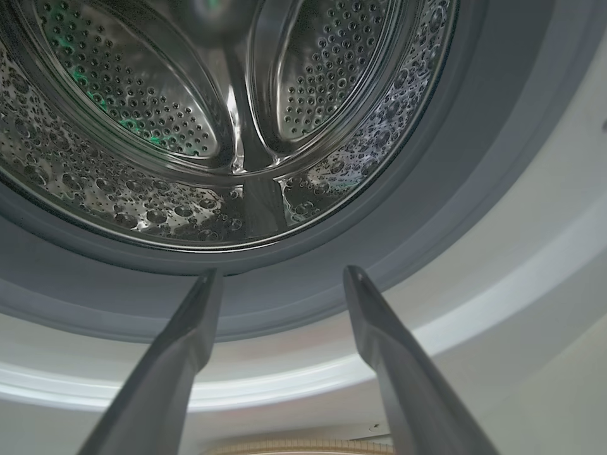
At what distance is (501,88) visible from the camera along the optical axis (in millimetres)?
139

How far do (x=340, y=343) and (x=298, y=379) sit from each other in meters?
0.05

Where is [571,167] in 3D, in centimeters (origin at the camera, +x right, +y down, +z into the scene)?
(13.5, -3.0, 16.4)

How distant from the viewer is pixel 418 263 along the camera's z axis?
0.19 metres

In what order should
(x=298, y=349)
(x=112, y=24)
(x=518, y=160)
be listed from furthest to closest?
(x=112, y=24)
(x=298, y=349)
(x=518, y=160)

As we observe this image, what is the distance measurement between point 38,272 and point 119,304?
0.05 m

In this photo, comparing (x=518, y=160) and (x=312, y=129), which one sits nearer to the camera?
(x=518, y=160)

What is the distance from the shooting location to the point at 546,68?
125mm

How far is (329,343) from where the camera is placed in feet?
0.77

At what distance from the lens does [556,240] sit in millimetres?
183

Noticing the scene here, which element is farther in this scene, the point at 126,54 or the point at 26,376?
the point at 126,54

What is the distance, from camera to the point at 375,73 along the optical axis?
433 millimetres

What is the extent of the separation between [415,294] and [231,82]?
355mm

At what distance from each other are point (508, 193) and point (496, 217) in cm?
1.5

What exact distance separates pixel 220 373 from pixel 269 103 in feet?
1.17

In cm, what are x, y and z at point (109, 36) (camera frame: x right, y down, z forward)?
(-23.6, -23.5, 36.1)

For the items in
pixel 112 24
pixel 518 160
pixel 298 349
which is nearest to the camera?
pixel 518 160

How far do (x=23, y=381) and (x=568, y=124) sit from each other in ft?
1.18

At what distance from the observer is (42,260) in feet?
0.56

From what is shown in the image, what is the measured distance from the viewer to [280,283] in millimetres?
204

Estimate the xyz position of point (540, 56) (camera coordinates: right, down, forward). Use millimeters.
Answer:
(88, -63, 120)

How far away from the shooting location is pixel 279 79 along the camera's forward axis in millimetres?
423

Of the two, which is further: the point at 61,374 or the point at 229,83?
the point at 229,83
